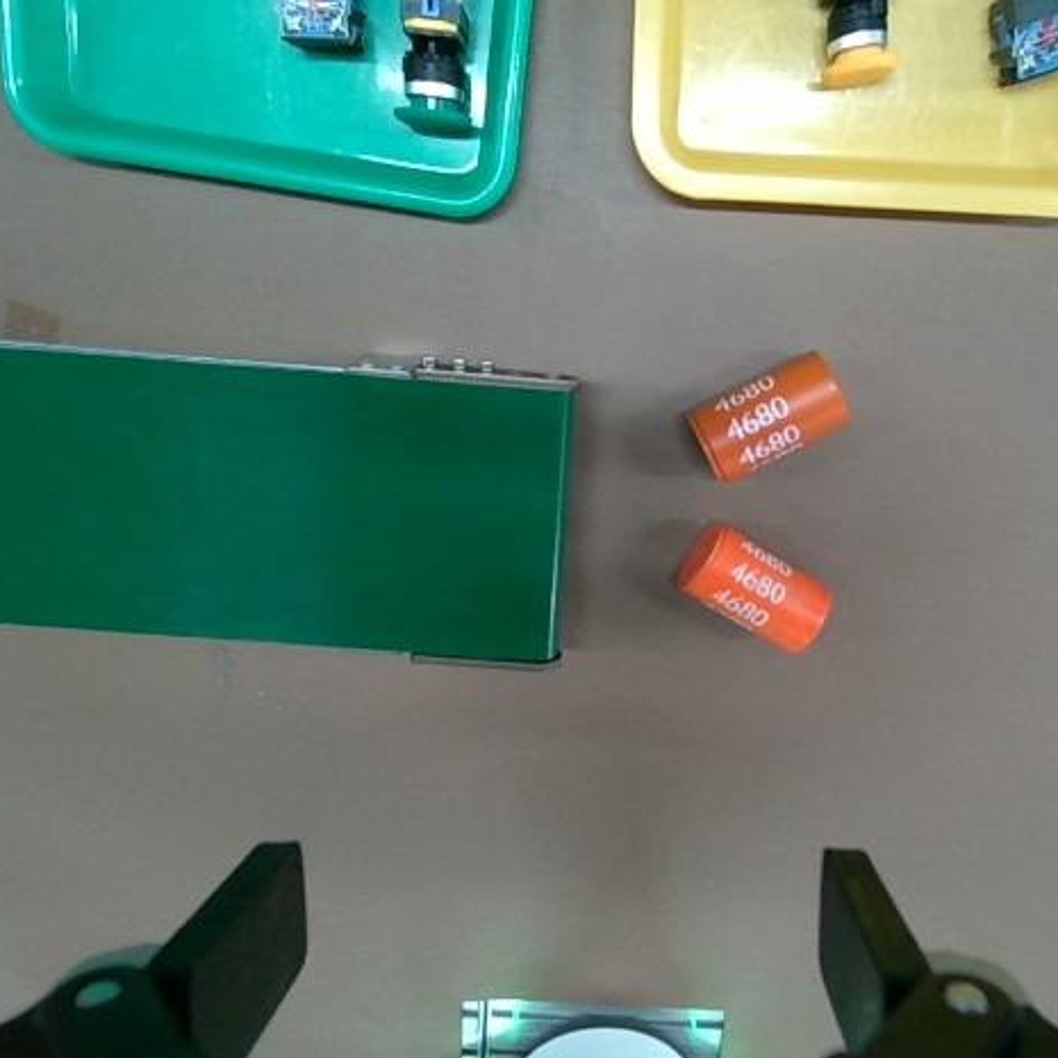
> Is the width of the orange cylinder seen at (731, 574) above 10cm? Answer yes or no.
no
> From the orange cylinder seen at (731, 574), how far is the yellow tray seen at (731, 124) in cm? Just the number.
24.0
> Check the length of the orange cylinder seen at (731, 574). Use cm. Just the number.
8.7
